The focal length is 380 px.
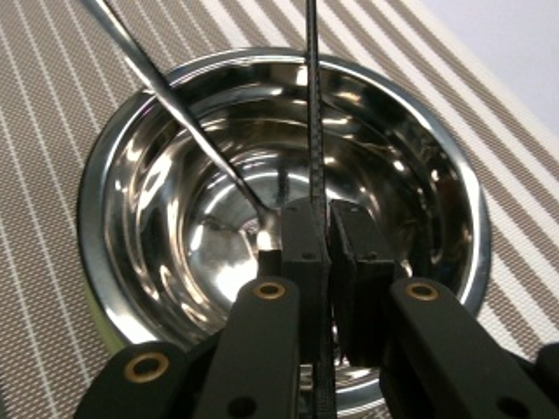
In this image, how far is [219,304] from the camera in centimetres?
15.1

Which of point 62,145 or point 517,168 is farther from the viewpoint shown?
point 517,168

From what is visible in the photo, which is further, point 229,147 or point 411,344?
point 229,147

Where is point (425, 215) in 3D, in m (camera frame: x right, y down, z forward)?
(0.059, 0.002, 0.151)

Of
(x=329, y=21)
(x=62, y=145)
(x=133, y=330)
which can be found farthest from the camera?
(x=329, y=21)

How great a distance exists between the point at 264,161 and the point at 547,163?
0.554ft

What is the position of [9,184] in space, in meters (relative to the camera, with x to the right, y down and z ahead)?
(-0.122, -0.011, 0.173)

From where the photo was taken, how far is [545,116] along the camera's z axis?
9.31 inches

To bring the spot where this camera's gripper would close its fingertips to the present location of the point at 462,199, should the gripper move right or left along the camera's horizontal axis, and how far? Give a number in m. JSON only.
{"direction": "right", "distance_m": 0.054}

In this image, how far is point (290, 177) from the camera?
181 mm

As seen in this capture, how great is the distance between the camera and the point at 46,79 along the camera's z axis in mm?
202

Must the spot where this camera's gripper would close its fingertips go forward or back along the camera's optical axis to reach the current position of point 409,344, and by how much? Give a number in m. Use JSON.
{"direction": "back", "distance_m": 0.051}

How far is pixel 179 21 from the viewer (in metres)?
0.23

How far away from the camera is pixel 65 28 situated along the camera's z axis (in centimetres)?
22.0

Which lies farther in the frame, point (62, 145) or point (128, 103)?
point (62, 145)

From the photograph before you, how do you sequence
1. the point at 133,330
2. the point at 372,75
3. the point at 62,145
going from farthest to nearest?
the point at 62,145, the point at 372,75, the point at 133,330

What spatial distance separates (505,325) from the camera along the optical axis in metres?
0.17

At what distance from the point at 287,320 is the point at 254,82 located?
0.395 ft

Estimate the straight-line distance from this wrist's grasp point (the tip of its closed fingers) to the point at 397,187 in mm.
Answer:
66

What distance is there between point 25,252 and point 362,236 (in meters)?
0.15

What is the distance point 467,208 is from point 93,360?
0.15 meters

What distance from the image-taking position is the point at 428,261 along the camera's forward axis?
142 mm

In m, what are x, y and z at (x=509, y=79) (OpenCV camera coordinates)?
(0.153, -0.087, 0.248)

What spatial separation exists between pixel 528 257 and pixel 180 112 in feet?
0.58

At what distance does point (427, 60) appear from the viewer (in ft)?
0.81

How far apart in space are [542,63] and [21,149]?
12.81 inches

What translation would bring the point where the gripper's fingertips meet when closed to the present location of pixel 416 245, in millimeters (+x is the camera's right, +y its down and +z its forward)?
(43, 7, 38)
